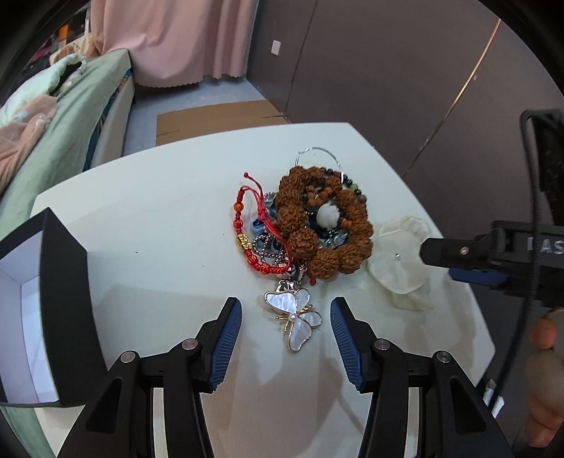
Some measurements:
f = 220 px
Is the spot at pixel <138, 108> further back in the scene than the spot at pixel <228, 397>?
Yes.

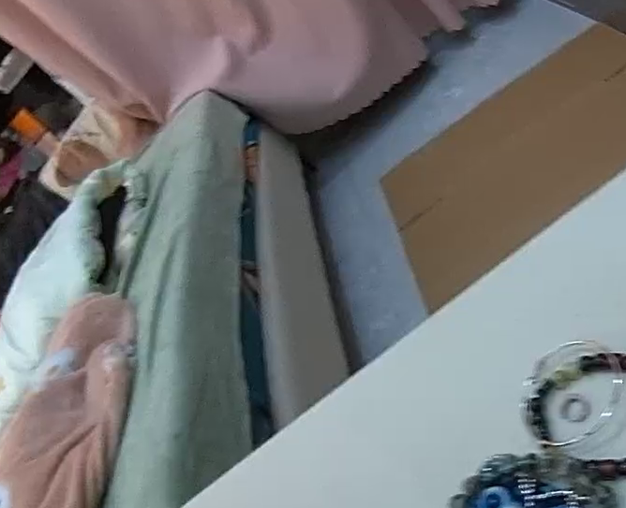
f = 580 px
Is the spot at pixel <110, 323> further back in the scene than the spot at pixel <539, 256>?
Yes.

